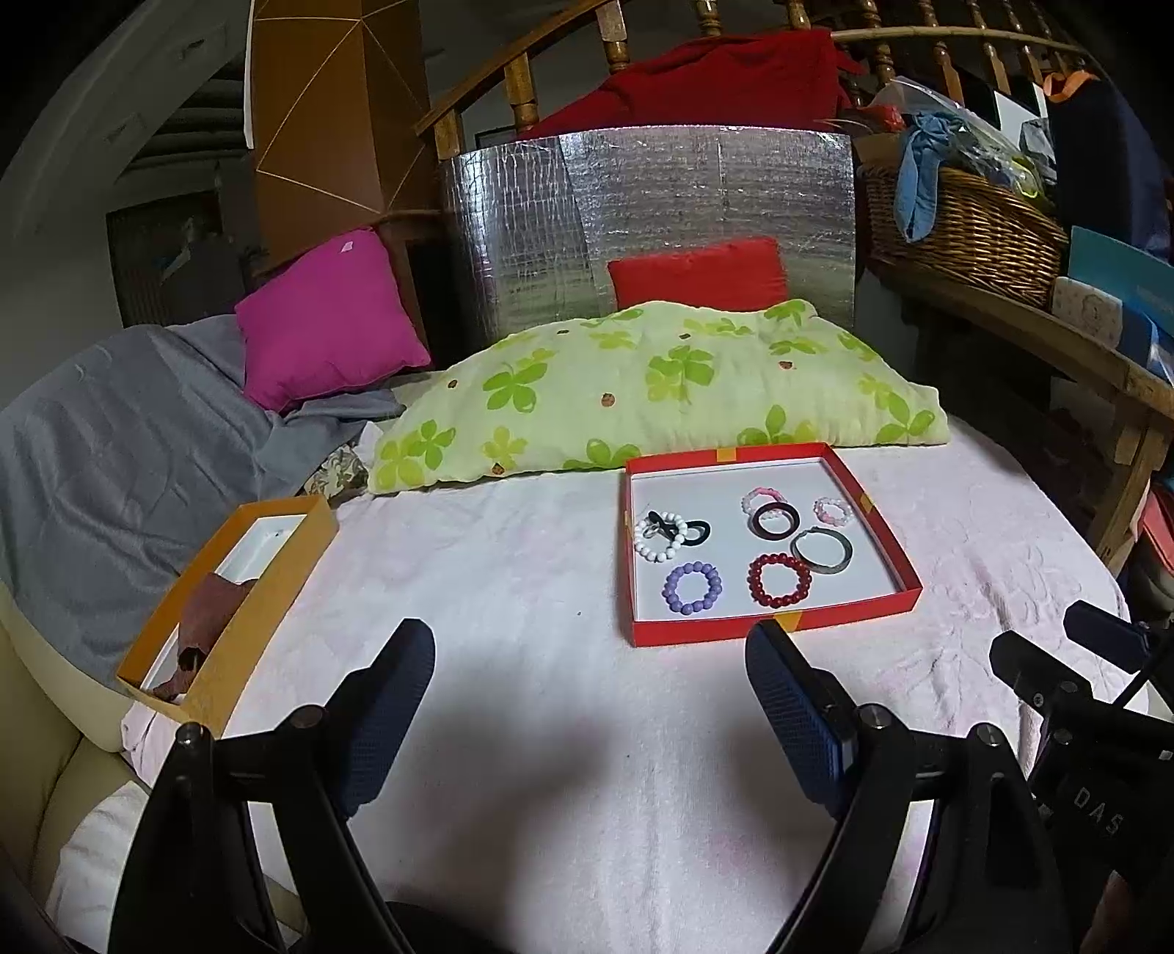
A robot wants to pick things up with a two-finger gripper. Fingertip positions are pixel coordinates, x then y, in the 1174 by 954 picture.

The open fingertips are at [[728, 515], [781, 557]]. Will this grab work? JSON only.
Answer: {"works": false, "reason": "slips"}

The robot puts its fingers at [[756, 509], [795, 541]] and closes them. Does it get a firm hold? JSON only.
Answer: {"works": true}

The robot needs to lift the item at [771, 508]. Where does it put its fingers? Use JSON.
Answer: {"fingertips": [[752, 506], [805, 541]]}

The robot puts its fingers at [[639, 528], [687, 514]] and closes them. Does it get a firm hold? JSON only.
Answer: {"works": true}

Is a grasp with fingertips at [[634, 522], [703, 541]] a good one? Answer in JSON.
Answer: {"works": true}

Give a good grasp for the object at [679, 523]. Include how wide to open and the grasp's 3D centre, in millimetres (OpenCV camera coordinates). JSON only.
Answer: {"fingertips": [[643, 514], [697, 553]], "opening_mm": 86, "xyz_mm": [86, 31, 462]}

